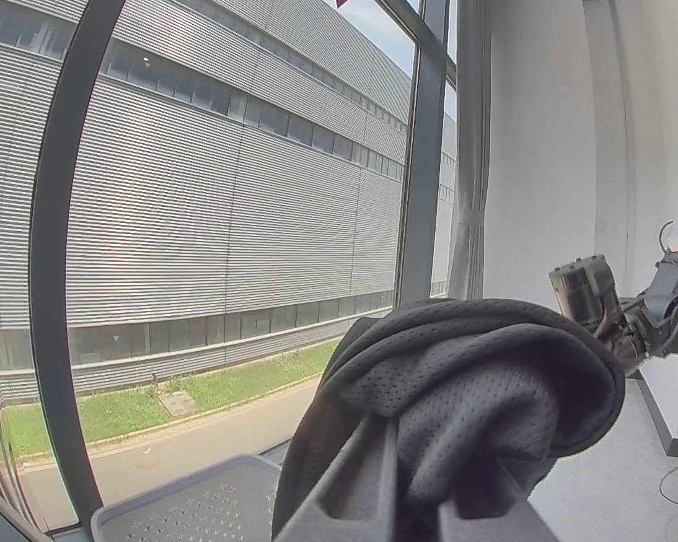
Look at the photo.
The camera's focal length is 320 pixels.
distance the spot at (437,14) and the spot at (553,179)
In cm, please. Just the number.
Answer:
129.5
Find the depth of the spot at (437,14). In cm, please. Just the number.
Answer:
153.0
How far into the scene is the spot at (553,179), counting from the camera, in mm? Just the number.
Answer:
1694
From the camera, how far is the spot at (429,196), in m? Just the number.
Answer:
1.631
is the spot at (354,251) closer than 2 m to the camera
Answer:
yes
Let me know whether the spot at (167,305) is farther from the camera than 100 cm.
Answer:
no
